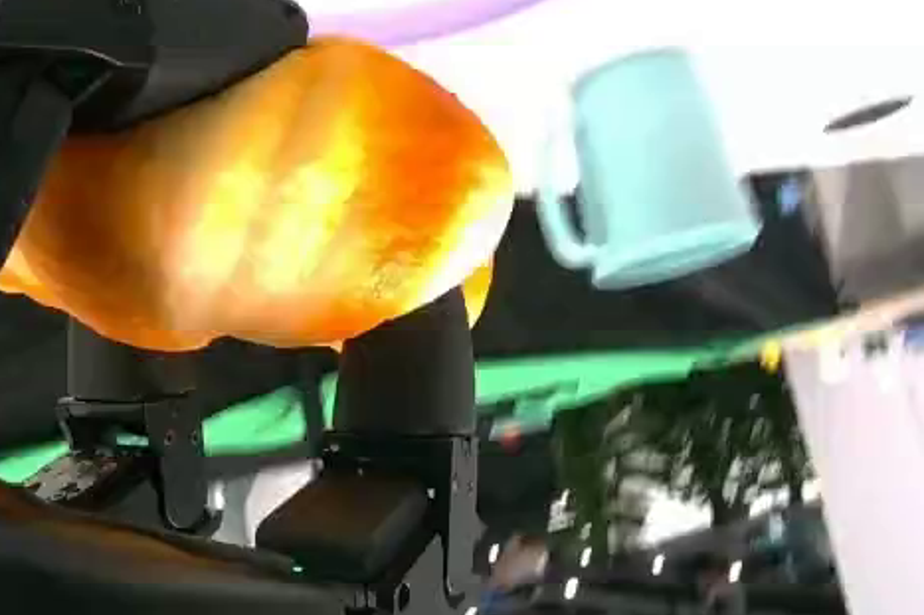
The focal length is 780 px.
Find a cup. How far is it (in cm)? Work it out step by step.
Location: (663, 204)
Edge pixels: (539, 213), (720, 139)
Apparent size = sqrt((720 - 539)**2 + (213 - 139)**2) = 196 px
Real size ~ 8.9 cm
Distance from the camera = focal length * real size / apparent size = 780 * 8.9 / 196 = 35.4 cm
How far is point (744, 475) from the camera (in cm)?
389.6
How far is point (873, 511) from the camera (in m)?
2.28
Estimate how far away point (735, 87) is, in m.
0.43
